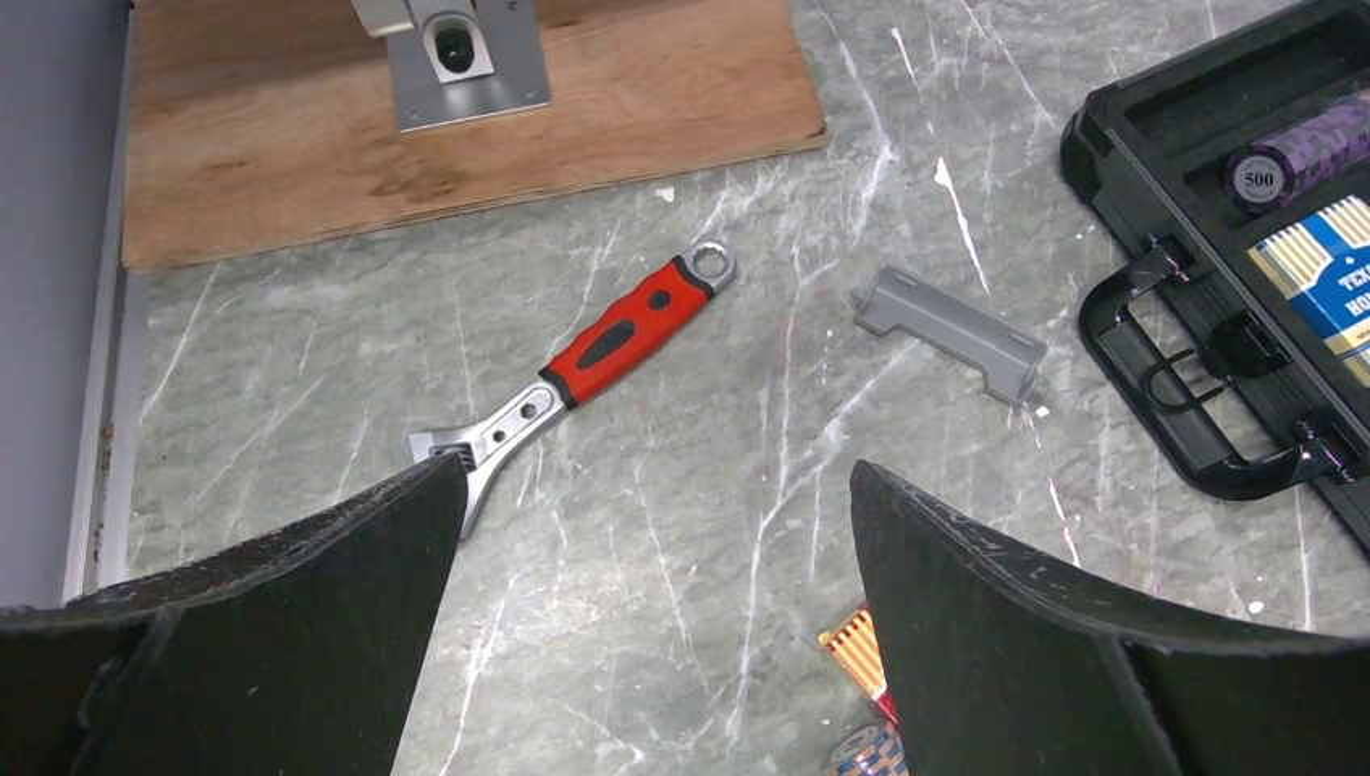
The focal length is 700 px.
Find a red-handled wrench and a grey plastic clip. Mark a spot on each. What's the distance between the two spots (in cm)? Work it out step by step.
Red-handled wrench: at (643, 319), depth ≈ 39.8 cm
Grey plastic clip: at (905, 306), depth ≈ 40.8 cm
Difference across the image ≈ 15.3 cm
Depth difference = 40.8 - 39.8 = 1.0 cm
Distance = √(difference across the image² + depth difference²) = √(15.3² + 1.0²) = 15.3 cm
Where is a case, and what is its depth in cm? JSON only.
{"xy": [1157, 128], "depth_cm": 42.1}
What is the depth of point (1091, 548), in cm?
37.1
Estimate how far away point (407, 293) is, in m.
0.42
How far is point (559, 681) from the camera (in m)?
0.35
